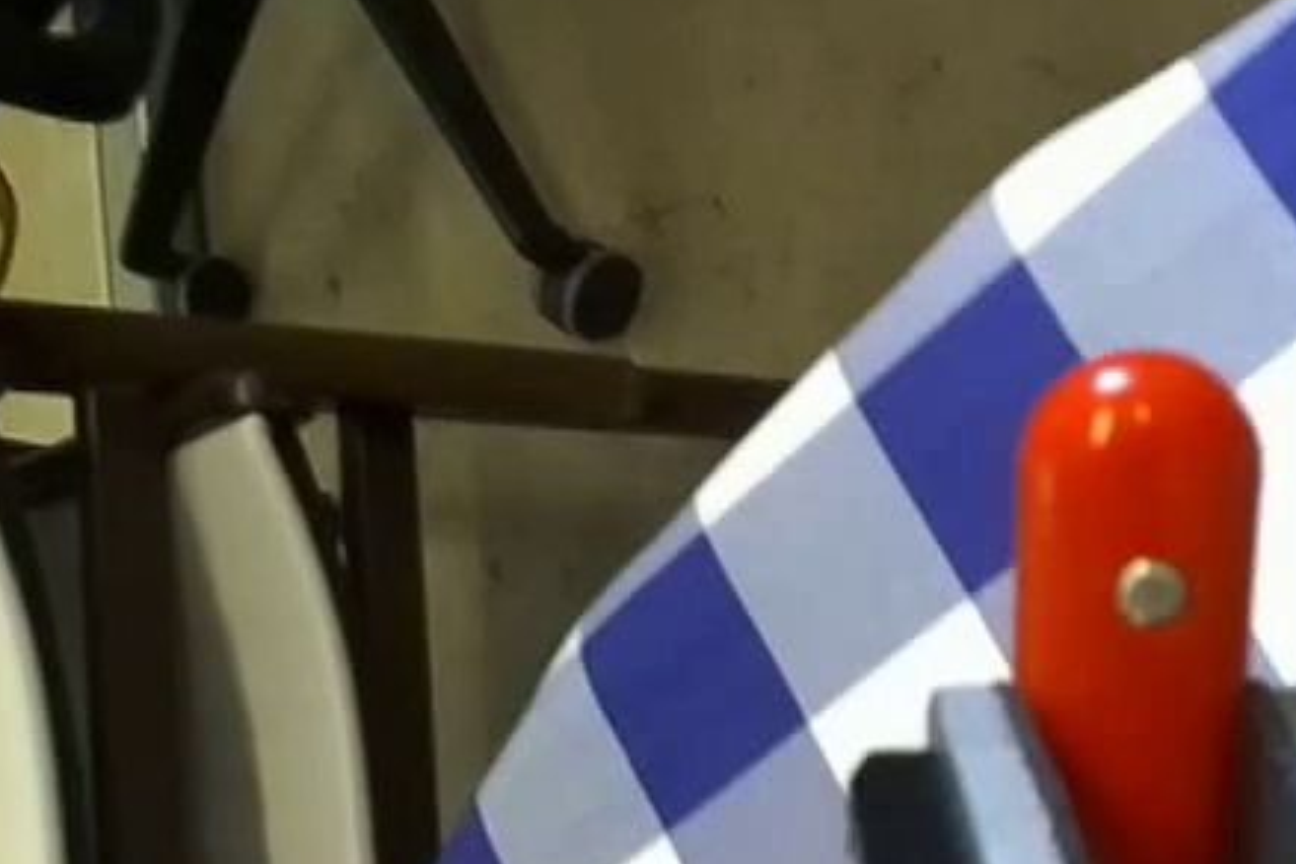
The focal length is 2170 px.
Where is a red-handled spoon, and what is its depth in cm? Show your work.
Pixel: (1140, 545)
Edges: (1029, 716), (1242, 727)
Size in the image = √((1242 - 1029)² + (727 - 716)²) = 213 px
Real size ≈ 1.6 cm
Depth = focal length · real size / size in the image = 2170 · 1.6 / 213 = 16.3 cm
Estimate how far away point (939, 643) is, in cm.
38.6
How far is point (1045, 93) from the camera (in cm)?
124.8
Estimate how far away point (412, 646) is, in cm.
95.2
